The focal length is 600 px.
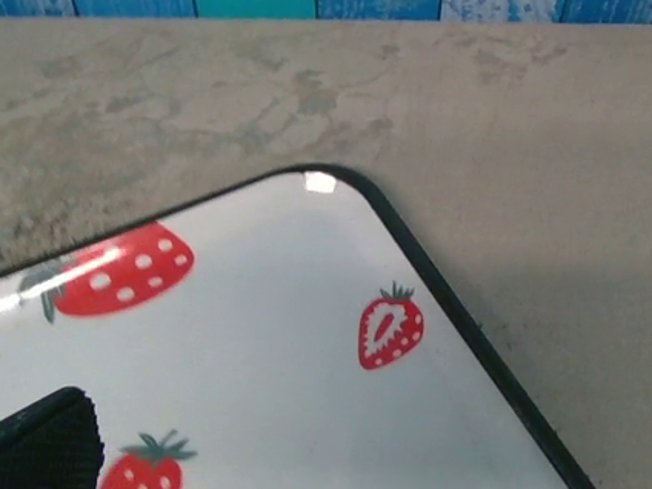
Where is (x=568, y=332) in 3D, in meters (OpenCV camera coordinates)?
(0.114, 0.042, 0.275)

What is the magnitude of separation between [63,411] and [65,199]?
284 millimetres

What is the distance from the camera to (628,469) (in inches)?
9.31

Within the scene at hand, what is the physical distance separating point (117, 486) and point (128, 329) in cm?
7.1

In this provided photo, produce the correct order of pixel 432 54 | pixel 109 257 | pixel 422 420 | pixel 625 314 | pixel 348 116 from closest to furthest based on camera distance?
pixel 422 420, pixel 625 314, pixel 109 257, pixel 348 116, pixel 432 54

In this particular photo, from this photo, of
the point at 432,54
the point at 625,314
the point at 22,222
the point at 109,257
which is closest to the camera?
the point at 625,314

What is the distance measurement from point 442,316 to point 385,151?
0.398 feet

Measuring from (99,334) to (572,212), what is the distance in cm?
24.8

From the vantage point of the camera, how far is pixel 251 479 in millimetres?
246

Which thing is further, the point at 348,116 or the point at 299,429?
the point at 348,116

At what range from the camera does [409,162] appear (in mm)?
350

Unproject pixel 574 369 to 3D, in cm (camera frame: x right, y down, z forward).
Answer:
(11.2, 5.6, 26.4)

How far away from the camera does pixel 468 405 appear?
25.1 cm

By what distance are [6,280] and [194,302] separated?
92mm

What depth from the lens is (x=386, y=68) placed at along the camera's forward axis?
40.6cm

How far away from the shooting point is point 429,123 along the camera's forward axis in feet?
1.212

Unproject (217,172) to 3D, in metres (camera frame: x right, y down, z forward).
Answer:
(-0.062, -0.042, 0.354)

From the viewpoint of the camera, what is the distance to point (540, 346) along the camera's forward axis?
27.2 centimetres

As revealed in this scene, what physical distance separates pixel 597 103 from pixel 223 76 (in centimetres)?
24.8

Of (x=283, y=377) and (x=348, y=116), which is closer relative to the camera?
(x=283, y=377)

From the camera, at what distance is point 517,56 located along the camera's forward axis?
16.00 inches

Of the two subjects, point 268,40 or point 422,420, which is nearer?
point 422,420

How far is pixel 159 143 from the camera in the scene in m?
0.373
